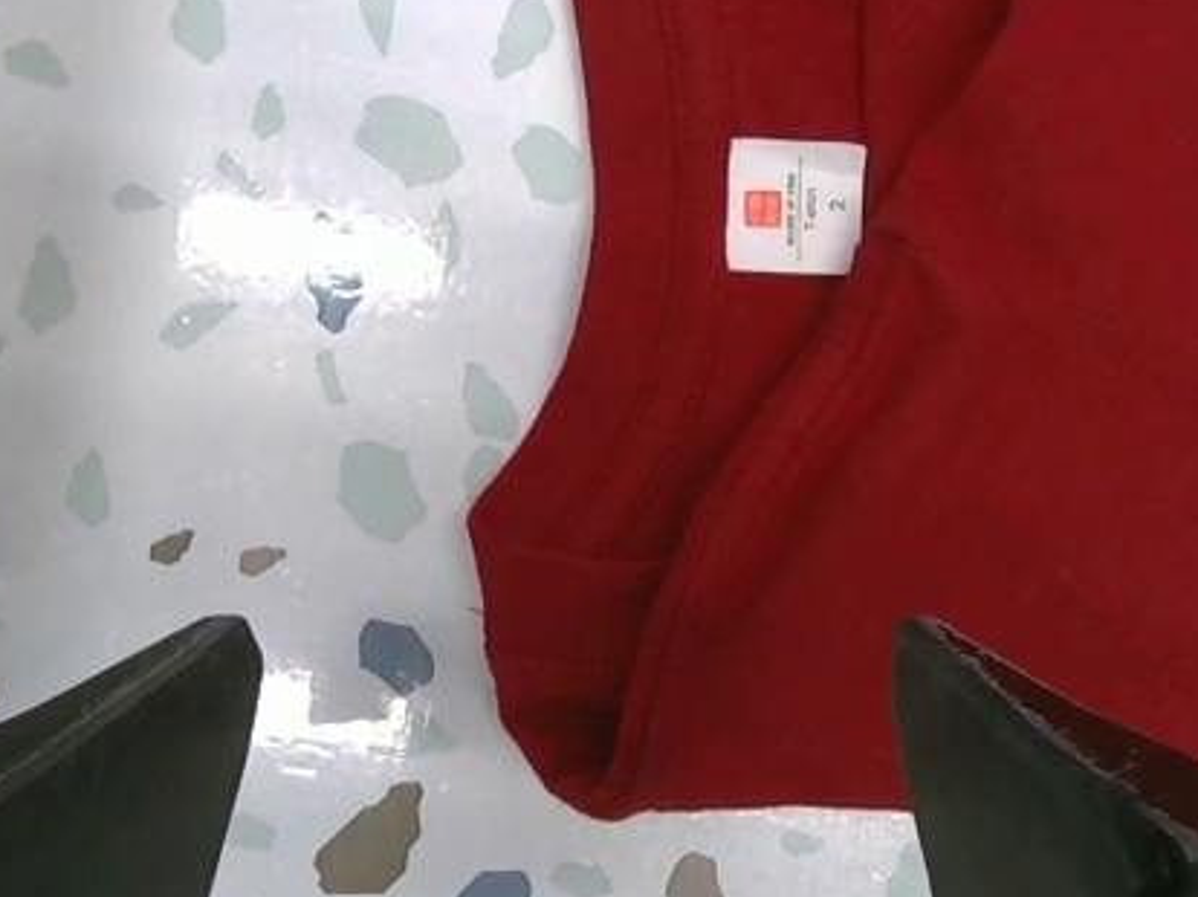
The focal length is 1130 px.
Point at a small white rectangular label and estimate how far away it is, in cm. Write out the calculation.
Position in the image: (797, 192)
Opposite edges: (727, 206), (860, 206)
Size in pixels = 860 − 727 = 133 px
True size ≈ 2.6 cm
Depth = focal length × true size ÷ size in pixels = 1130 × 2.6 ÷ 133 = 22.1 cm
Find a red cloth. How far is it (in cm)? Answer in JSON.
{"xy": [1156, 400], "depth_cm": 21.7}
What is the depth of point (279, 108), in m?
0.21
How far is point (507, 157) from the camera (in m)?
0.21
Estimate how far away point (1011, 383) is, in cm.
21.5
